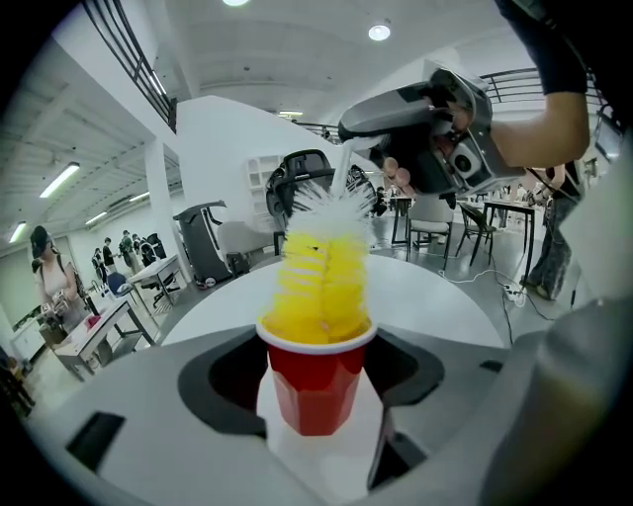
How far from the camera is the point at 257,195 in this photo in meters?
2.766

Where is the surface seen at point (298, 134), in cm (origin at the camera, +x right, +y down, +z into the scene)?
(-41.1, -267.4, 285.8)

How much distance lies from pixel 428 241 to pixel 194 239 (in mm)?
3380

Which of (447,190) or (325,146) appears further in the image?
(325,146)

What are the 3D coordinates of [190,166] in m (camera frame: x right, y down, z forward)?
(-2.482, -1.699, 2.173)

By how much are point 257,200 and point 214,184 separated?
0.941 metres

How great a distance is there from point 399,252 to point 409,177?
2087 millimetres

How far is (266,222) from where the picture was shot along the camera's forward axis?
272.6 cm

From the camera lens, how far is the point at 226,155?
93.66 inches

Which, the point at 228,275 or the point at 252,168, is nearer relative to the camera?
the point at 228,275

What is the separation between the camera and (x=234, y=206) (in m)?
2.684

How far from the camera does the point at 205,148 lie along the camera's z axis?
2185 millimetres

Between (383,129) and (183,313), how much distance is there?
207.6 centimetres

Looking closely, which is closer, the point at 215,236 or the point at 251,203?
the point at 215,236

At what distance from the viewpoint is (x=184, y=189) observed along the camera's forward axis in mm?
2251

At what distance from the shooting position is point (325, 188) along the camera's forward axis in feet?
3.136

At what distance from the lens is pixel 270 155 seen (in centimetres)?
266.5
